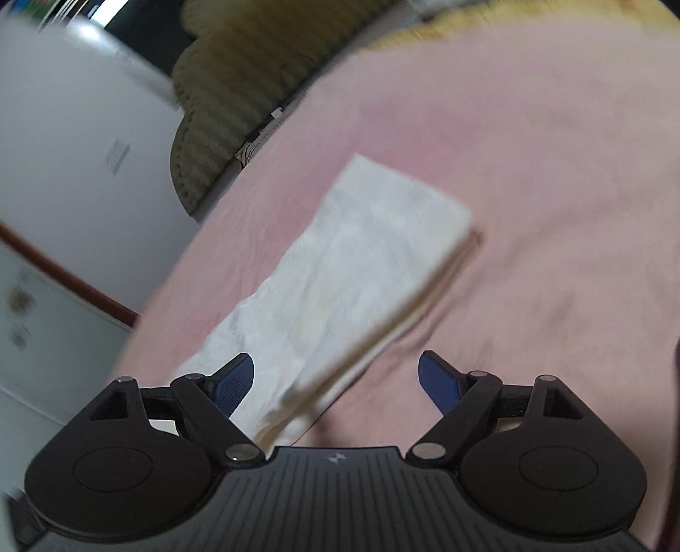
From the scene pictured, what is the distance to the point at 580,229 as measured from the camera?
0.120 metres

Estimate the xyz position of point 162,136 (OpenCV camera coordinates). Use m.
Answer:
(-0.926, -0.823, 1.371)

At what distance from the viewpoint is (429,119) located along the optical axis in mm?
271

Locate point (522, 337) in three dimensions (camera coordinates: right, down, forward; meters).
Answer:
(0.080, 0.020, 0.121)

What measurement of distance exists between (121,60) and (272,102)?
92.3 centimetres

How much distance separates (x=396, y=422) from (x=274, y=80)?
1.692 m

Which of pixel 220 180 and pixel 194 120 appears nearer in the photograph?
pixel 194 120

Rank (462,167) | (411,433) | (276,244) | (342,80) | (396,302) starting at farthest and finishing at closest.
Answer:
(342,80), (276,244), (462,167), (396,302), (411,433)

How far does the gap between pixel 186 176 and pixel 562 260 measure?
1742mm

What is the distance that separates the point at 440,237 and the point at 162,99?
1.766m

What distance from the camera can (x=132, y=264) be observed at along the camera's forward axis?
1.659 metres

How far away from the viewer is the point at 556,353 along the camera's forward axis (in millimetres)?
106

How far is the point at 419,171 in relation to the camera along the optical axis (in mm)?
239

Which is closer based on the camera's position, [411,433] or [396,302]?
[411,433]

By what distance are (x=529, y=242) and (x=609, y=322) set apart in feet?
0.197

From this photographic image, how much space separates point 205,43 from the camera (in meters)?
1.141

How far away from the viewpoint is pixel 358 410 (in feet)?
0.541

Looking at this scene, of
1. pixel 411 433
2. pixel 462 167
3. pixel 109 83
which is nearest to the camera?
pixel 411 433

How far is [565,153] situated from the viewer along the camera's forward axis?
143 mm

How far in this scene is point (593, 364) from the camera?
0.092 meters

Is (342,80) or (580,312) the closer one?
(580,312)

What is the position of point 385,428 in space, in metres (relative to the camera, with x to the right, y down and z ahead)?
(0.024, 0.068, 0.148)

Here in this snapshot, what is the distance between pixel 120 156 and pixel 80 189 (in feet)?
1.067
